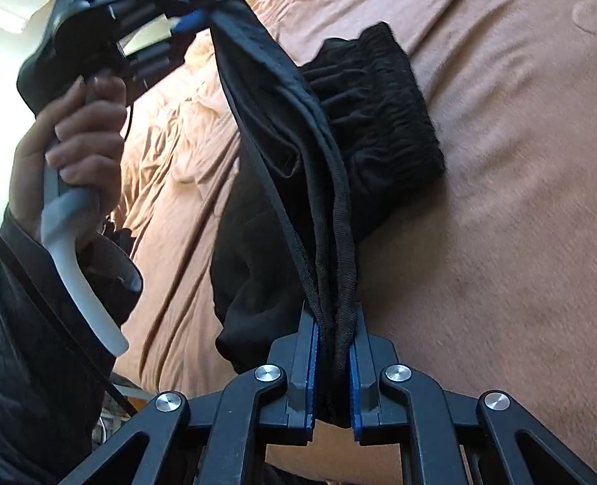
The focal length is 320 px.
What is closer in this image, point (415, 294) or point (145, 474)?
point (145, 474)

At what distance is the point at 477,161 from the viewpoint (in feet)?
0.567

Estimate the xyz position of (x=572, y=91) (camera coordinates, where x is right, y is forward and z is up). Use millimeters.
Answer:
(165, 135, 91)

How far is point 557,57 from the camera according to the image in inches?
5.83

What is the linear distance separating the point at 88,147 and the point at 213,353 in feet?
0.678

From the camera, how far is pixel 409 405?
6.9 cm

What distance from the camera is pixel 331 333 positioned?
106mm

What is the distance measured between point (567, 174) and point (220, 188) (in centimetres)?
38.8

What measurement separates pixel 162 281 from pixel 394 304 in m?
0.382

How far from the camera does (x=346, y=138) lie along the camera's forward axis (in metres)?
0.193

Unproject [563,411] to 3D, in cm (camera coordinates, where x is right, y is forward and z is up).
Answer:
(10.5, 9.1, -7.2)

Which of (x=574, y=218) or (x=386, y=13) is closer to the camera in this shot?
(x=574, y=218)

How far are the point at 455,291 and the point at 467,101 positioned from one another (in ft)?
0.434

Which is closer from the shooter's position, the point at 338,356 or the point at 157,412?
the point at 157,412

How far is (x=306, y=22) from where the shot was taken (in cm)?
46.2

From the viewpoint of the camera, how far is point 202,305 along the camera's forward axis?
34.0 centimetres

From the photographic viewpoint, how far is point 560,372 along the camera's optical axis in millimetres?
99

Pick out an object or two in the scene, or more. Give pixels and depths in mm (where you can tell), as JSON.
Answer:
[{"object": "orange bedspread", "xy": [572, 136], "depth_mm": 130}, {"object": "black pants", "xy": [283, 125]}, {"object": "elastic waistband", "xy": [377, 104], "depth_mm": 190}]
